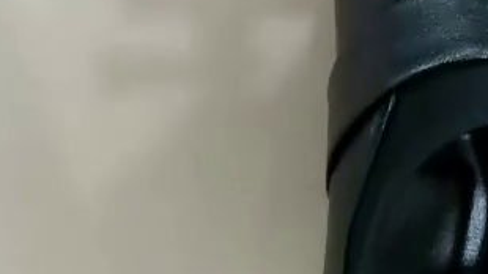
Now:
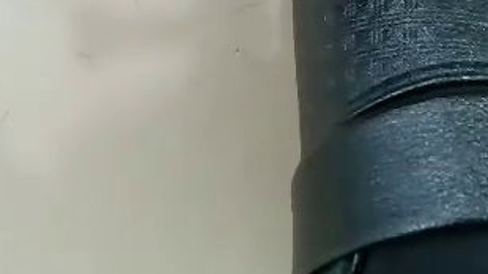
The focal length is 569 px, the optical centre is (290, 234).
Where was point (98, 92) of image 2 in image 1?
[141, 32]
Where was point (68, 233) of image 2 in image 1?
[95, 157]
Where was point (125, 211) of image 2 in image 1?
[150, 139]
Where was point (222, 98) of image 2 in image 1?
[246, 46]
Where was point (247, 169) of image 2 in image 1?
[261, 109]
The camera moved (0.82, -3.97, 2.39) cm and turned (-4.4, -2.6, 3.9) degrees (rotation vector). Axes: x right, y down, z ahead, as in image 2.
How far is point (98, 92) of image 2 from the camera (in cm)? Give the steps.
Match in image 1: (141, 32)
Lens distortion: too large to triangulate
Depth: about 16.1 cm
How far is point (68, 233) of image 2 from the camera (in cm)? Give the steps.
Match in image 1: (95, 157)
Lens distortion: too large to triangulate
Depth: about 18.2 cm
